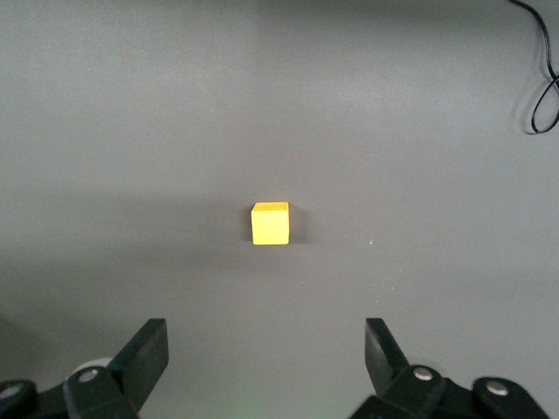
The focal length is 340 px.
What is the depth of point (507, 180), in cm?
49.5
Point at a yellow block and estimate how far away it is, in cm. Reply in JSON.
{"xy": [271, 216], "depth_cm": 47.5}
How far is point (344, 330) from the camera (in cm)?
57.3
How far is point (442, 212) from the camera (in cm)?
51.2
